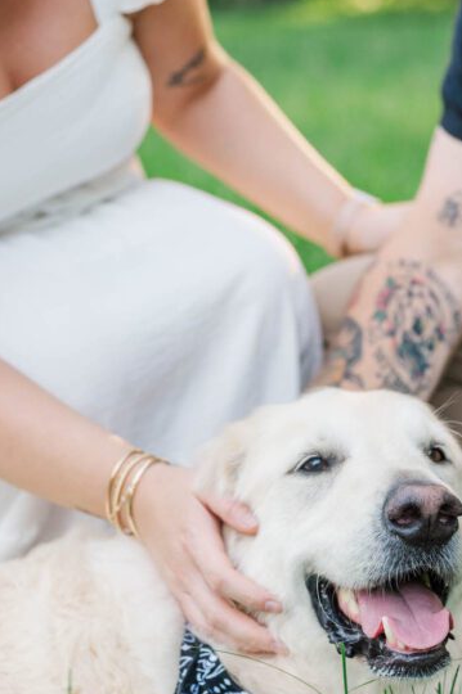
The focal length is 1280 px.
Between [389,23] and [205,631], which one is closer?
[205,631]

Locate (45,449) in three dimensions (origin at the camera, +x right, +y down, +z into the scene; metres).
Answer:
(-0.34, 0.19, 2.36)

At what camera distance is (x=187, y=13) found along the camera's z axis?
310cm

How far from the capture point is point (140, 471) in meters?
2.26

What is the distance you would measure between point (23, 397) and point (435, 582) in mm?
828

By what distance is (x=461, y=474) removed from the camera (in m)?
2.32

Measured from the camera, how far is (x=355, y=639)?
2.09 metres

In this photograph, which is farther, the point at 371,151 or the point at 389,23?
the point at 389,23

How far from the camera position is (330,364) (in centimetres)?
292

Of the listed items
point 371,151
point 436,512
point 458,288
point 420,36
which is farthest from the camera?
point 420,36

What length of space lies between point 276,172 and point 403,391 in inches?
29.7

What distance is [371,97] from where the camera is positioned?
8.13 metres

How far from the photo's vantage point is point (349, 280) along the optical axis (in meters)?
3.18

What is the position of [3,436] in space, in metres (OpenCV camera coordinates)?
(-0.42, 0.17, 2.40)

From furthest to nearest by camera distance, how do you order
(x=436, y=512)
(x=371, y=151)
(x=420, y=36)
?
(x=420, y=36)
(x=371, y=151)
(x=436, y=512)

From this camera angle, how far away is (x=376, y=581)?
6.73 feet

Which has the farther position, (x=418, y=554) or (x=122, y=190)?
(x=122, y=190)

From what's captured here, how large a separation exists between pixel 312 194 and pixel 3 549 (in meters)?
1.20

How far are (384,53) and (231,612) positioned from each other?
8508 mm

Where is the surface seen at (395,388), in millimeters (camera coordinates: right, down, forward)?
(363, 92, 2794)

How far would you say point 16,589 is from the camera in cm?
228

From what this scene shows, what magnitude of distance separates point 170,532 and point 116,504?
0.49 feet

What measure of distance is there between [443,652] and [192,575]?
430 millimetres
